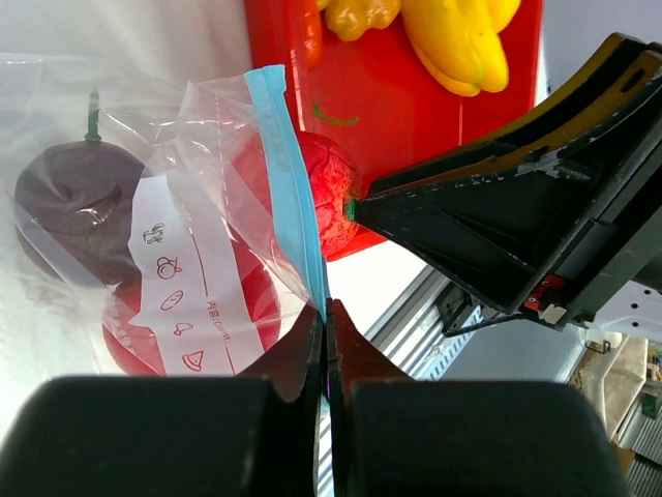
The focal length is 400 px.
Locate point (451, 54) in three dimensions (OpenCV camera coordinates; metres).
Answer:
(0.101, -0.169, 0.341)

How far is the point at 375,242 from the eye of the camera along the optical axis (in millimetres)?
310

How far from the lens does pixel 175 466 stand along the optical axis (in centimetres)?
2.9

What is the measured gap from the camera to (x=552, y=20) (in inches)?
22.26

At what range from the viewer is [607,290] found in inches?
5.77

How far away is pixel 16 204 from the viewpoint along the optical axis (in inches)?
8.21

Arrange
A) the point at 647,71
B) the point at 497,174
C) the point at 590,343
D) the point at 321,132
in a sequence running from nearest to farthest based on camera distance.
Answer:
the point at 647,71, the point at 497,174, the point at 321,132, the point at 590,343

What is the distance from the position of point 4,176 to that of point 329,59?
0.24 metres

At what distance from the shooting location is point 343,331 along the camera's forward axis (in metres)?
0.10

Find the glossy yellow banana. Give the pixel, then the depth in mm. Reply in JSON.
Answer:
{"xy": [455, 36], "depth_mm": 327}

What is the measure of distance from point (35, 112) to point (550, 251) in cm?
25.9

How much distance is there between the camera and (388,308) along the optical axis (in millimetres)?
454

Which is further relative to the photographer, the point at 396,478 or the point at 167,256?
the point at 167,256

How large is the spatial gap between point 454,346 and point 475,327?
3.9cm

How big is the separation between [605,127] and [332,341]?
106 millimetres

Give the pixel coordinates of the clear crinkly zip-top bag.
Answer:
(196, 114)

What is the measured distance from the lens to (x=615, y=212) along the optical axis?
13.2cm

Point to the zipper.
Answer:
(276, 155)

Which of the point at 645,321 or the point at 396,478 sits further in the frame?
the point at 645,321

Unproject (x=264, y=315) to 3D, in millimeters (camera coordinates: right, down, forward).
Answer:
(-29, 27, 171)
